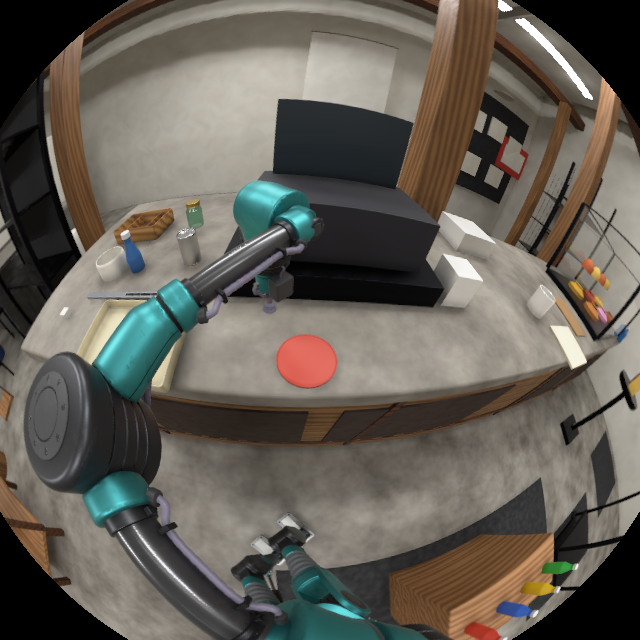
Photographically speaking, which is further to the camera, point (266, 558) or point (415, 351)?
point (266, 558)

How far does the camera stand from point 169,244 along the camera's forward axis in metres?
0.608

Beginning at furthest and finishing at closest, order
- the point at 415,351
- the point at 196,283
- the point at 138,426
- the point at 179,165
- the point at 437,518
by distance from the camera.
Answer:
the point at 179,165 > the point at 437,518 > the point at 415,351 > the point at 196,283 > the point at 138,426

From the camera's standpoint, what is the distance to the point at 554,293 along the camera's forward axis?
873 mm

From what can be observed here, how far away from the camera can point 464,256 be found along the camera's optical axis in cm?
82.0

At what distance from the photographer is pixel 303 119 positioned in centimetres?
40.6

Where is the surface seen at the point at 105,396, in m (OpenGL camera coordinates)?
(-0.125, -0.044, -0.083)

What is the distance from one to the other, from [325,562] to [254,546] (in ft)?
1.239

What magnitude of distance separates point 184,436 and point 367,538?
1.178 metres

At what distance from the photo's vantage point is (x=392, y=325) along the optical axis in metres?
0.492

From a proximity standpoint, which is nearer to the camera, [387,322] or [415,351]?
[415,351]

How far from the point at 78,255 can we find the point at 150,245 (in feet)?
5.220

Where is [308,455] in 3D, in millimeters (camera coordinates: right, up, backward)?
(-64, -753, -1093)

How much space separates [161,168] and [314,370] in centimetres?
487.0

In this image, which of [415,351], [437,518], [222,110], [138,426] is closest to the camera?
[138,426]

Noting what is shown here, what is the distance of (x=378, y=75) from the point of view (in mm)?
1867

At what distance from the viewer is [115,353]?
0.336 ft

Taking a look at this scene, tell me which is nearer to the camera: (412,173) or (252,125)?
(412,173)

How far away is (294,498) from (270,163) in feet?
14.353

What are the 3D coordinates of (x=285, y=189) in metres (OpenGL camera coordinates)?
(-0.038, 0.144, -0.217)

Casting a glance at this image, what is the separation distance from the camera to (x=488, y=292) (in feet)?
2.186

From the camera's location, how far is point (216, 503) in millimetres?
822

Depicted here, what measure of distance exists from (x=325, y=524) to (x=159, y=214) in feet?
5.390
